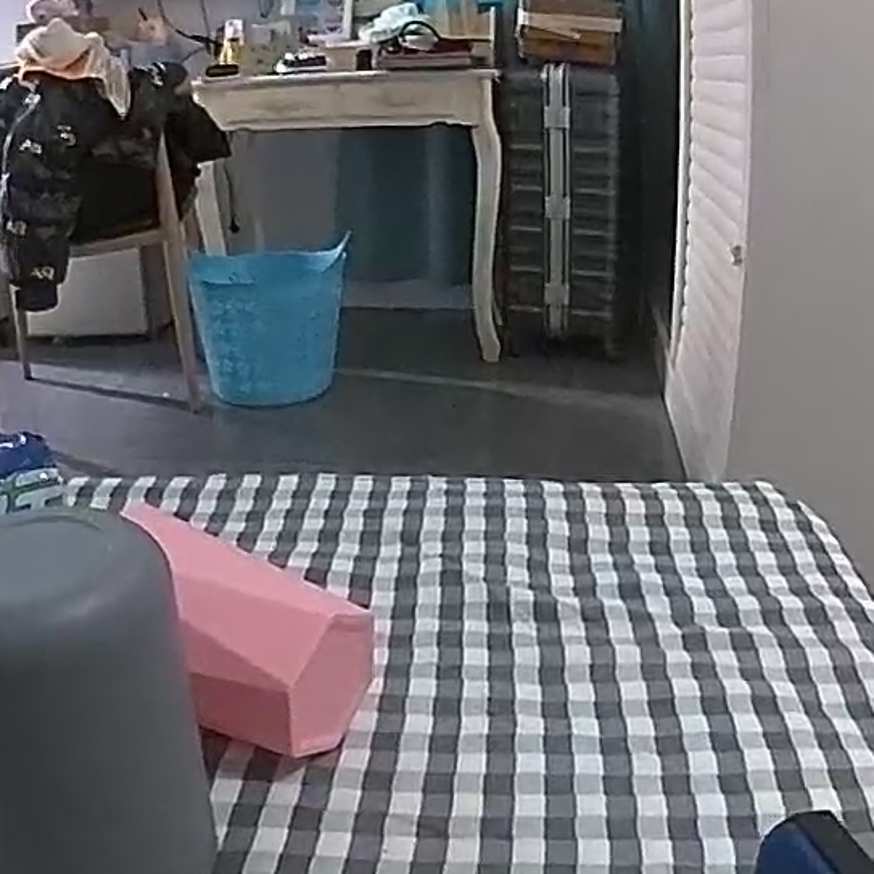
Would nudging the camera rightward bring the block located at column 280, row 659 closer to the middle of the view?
No.
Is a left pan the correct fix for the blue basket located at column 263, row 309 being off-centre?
Yes.
